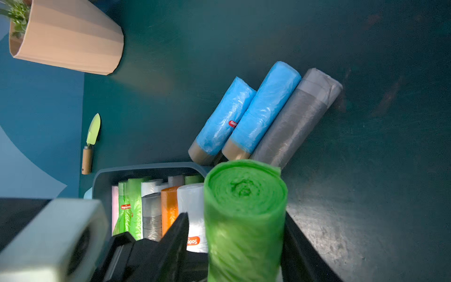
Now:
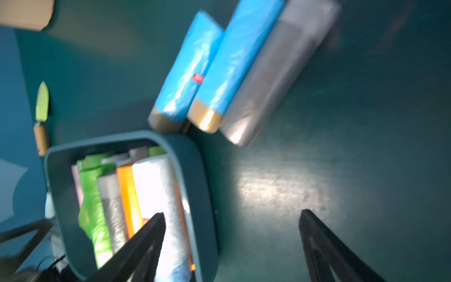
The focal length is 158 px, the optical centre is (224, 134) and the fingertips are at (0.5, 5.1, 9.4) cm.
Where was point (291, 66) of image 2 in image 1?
[308, 122]
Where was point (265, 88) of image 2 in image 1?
[287, 136]
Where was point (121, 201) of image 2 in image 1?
[161, 221]
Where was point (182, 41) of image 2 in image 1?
[222, 96]
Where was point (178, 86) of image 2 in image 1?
[217, 128]
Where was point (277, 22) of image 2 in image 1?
[296, 91]
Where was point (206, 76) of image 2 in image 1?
[239, 123]
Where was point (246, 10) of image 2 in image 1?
[273, 81]
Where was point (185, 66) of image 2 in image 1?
[223, 114]
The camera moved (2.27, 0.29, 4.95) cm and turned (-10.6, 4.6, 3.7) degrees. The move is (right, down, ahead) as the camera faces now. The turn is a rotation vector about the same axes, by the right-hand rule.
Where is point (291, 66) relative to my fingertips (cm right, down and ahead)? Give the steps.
Same point in image 1: (308, 122)
Lens distortion: small, but non-square pixels can throw off triangulation
Depth by eye ≈ 15.0 cm
Right of the camera ≈ 6.4 cm
Down from the camera ≈ -6.1 cm
From the fingertips = (right, down, depth) - fingertips = (6.4, -6.1, 15.0) - (0.5, 5.1, 9.4) = (5.9, -11.2, 5.6) cm
Between the fingers? no
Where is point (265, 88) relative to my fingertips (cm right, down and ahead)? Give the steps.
Same point in image 1: (287, 136)
Lens distortion: small, but non-square pixels can throw off triangulation
Depth by eye ≈ 16.0 cm
Right of the camera ≈ 4.1 cm
Down from the camera ≈ -4.3 cm
From the fingertips = (right, down, depth) - fingertips = (4.1, -4.3, 16.0) - (0.5, 5.1, 9.4) = (3.6, -9.4, 6.6) cm
Between the fingers? no
